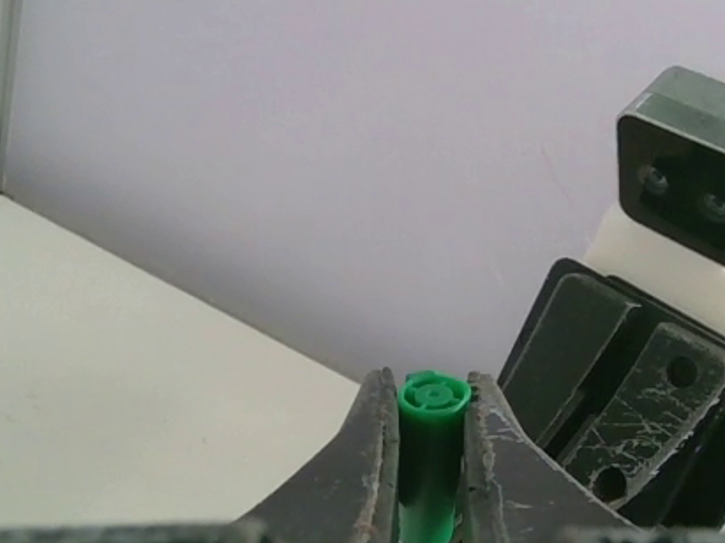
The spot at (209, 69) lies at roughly 798 mm from the camera.
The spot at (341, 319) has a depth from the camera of 869 mm.
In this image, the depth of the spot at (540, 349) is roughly 199 mm.
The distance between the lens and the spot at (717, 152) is 173 mm.
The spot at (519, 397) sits 198 mm from the camera.
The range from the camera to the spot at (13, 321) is 739 mm.
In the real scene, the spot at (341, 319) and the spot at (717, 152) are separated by 709 mm, point to point.
